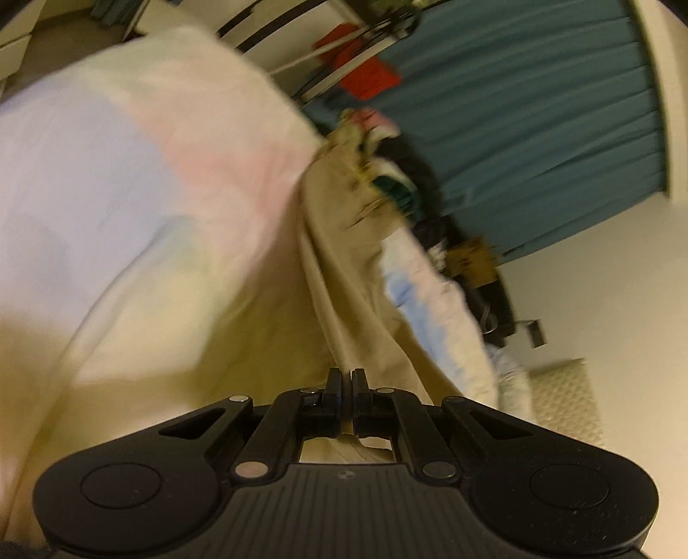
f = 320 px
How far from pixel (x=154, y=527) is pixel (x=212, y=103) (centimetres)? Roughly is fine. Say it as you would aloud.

fifty centimetres

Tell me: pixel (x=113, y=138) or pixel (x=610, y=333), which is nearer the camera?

pixel (x=113, y=138)

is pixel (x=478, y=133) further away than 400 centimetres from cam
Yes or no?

no

